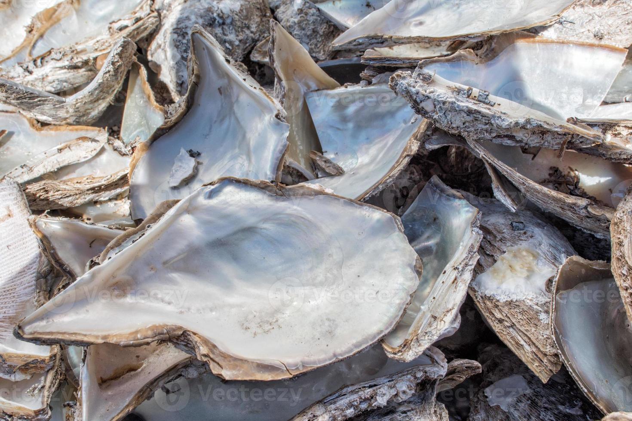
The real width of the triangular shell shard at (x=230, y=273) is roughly 3.0 inches.
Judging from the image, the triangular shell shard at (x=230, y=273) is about 6.1 inches long.
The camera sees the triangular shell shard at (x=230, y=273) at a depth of 9.1 inches.
